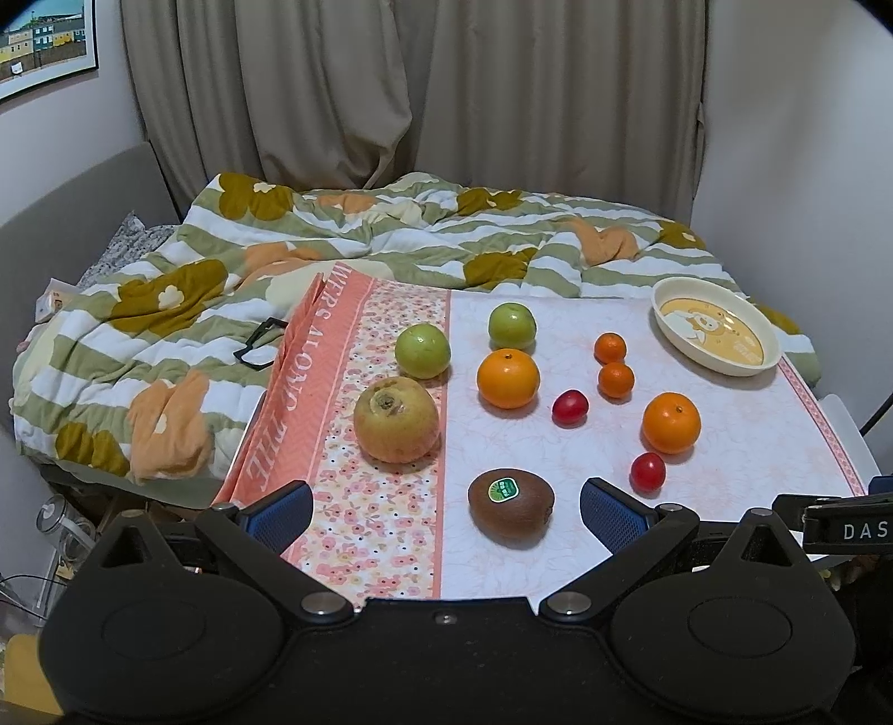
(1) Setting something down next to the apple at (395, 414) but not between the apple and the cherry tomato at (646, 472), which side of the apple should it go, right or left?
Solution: left
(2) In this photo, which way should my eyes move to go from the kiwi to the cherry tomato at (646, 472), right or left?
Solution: right
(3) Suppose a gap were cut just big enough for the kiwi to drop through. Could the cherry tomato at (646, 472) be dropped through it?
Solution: yes
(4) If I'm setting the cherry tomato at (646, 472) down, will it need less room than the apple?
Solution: yes
